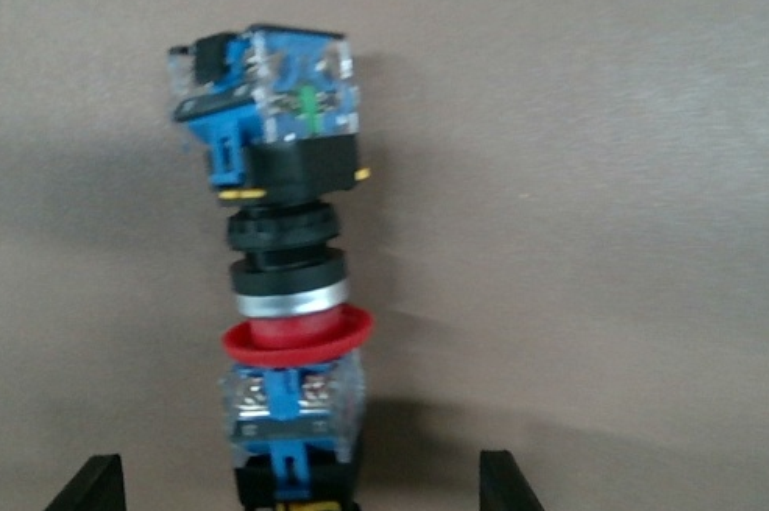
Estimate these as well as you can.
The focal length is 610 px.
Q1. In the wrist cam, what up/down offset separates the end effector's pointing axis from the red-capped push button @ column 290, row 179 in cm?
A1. Up by 7.7 centimetres

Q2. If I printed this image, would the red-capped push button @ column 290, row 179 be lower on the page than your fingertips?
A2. No

